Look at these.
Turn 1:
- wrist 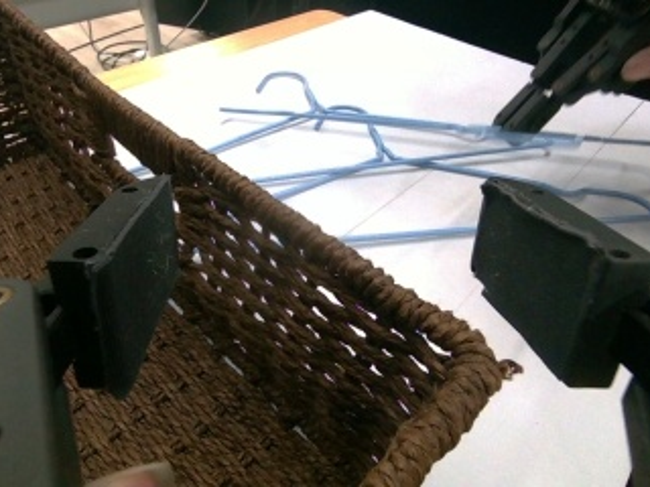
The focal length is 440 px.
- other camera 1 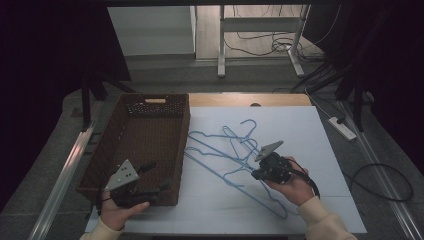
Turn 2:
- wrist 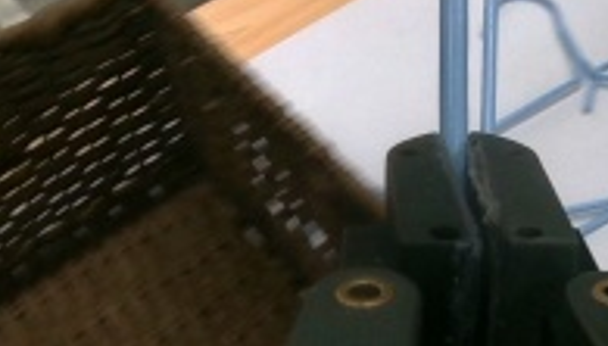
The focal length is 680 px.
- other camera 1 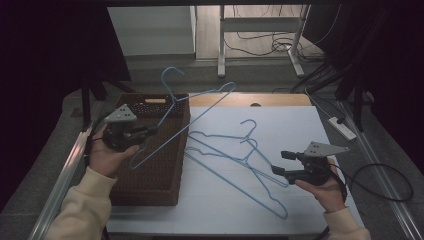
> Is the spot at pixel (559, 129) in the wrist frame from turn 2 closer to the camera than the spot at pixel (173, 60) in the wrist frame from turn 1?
yes
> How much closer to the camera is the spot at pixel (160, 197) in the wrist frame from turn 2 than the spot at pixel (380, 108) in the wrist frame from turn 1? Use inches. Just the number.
2.8
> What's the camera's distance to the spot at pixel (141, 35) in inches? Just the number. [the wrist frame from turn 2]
13.6
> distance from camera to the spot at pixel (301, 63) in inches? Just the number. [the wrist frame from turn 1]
20.7
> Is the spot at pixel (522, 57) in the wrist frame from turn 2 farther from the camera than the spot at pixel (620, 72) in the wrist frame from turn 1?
yes
